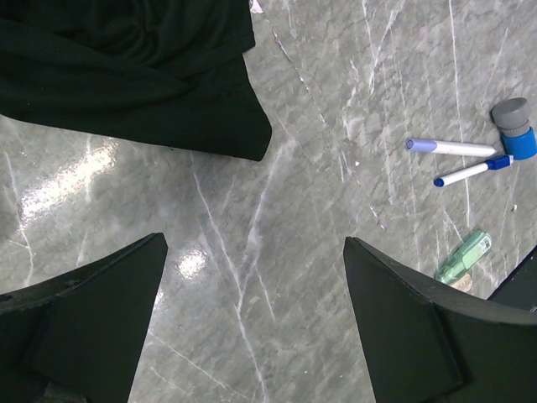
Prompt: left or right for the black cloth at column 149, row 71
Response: left

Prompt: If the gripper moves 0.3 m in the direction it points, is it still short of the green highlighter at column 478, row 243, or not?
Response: Nope

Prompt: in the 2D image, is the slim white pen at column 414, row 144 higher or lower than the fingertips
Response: Higher

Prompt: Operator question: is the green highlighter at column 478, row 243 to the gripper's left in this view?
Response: Nope

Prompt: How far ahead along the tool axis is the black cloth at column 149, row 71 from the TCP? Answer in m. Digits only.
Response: 0.112

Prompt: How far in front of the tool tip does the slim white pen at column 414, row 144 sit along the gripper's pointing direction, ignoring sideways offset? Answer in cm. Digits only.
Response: 17.1

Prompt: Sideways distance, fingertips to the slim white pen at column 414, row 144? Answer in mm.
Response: 150 right

